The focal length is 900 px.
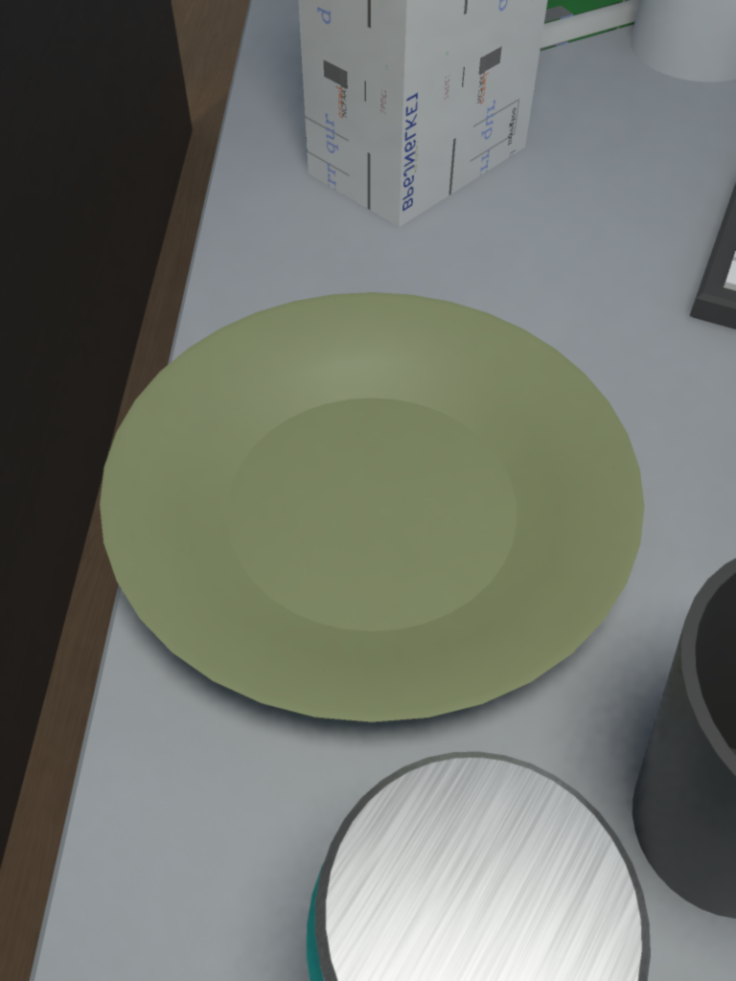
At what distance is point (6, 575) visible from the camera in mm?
1029

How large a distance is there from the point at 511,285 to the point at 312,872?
26.8 centimetres

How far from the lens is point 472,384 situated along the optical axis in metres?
0.36

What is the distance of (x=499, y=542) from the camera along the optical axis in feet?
1.05

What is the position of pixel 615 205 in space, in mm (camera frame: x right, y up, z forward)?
(124, 143, 450)

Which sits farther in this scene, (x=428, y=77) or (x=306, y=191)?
(x=306, y=191)

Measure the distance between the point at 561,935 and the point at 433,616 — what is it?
15.2cm

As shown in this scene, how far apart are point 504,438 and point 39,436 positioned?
90.3 cm

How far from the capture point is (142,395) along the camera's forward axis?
336 mm

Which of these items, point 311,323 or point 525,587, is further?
point 311,323

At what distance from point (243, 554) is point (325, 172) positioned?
0.754ft

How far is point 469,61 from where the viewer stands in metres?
0.40

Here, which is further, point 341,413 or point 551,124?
point 551,124

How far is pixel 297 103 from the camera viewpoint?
1.669ft

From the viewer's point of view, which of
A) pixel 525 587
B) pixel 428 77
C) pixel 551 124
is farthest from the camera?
pixel 551 124

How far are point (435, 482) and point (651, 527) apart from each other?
3.17 inches

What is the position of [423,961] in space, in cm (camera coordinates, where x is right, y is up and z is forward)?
(0.9, -7.9, 15.2)

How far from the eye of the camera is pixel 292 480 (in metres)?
0.34

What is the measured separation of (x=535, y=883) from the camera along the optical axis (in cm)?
15.9

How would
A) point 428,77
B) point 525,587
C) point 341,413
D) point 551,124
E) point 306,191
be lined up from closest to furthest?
point 525,587 < point 341,413 < point 428,77 < point 306,191 < point 551,124

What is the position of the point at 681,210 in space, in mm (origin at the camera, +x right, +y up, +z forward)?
(156, 139, 448)

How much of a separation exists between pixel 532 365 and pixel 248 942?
0.22 meters

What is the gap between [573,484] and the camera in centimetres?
32.5
